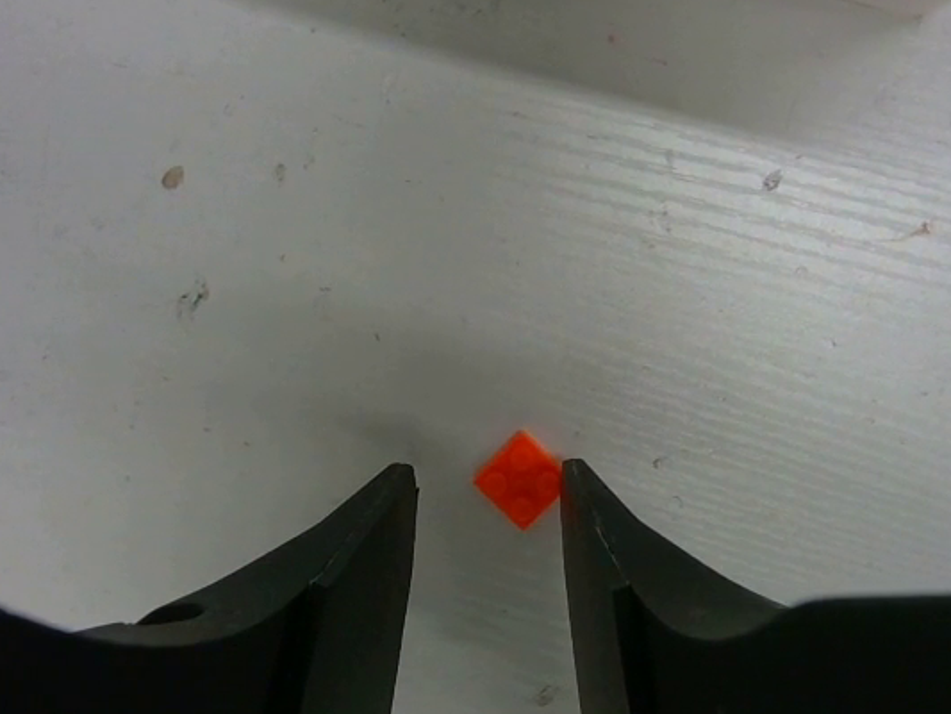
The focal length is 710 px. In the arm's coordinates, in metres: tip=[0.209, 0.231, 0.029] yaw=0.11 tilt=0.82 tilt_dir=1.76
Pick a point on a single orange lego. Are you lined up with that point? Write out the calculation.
Single orange lego: at (521, 481)
Going straight down, the gripper lands at: (490, 471)
Error right in the image ~ 0.007 m
Error up in the image ~ -0.002 m
Image right, in the arm's axes = (cos(yaw), sin(yaw)) = (cos(0.11), sin(0.11)) = (0.994, 0.110)
Image up, in the arm's axes = (-sin(yaw), cos(yaw)) = (-0.110, 0.994)
Move = error right * image right + error up * image up = 0.007 * (0.994, 0.110) + (-0.002) * (-0.110, 0.994) = (0.007, -0.001) m
Goal = tip + move = (0.209, 0.231) + (0.007, -0.001) = (0.216, 0.230) m
Length of the move = sqrt(0.007**2 + (-0.001)**2) = 0.007 m
Lined up (within 0.02 m)? 0.007 < 0.02, so yes
